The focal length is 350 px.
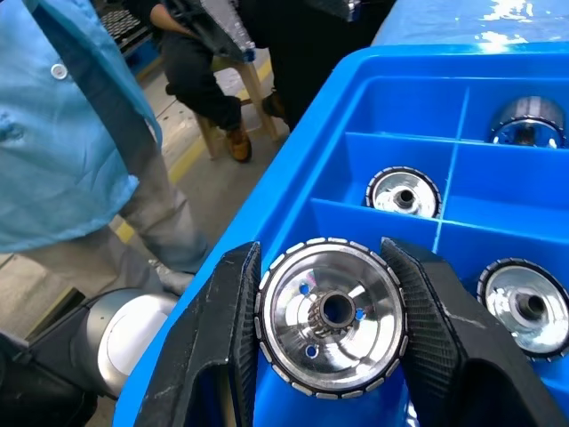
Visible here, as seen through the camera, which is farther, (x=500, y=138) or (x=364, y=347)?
(x=500, y=138)

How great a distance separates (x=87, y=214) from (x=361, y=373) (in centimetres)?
59.8

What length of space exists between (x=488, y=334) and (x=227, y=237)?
93mm

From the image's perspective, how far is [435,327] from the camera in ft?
0.219

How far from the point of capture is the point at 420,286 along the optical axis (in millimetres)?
75

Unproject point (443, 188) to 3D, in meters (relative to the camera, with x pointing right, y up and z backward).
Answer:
(0.082, 0.014, -0.175)

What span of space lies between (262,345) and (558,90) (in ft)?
0.608

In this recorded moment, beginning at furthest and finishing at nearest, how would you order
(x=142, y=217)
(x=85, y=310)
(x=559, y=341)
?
(x=142, y=217)
(x=85, y=310)
(x=559, y=341)

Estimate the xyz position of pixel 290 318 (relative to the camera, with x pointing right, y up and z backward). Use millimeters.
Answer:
(2, -24, -82)

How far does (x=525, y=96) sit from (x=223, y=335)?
19.1 centimetres

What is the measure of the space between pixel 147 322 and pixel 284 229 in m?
0.227

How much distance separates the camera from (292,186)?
0.151m

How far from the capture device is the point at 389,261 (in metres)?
0.095

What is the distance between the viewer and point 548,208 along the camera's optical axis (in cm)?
16.0

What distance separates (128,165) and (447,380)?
70.0cm

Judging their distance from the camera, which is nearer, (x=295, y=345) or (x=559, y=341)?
(x=295, y=345)

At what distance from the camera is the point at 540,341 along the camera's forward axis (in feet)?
0.392

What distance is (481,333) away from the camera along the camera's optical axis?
6.2 cm

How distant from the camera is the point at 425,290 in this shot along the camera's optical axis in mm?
72

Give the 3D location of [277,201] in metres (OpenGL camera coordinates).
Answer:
(-0.001, 0.006, -0.143)

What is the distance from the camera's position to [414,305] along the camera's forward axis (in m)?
0.077

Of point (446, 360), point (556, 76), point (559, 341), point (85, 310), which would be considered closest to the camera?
point (446, 360)
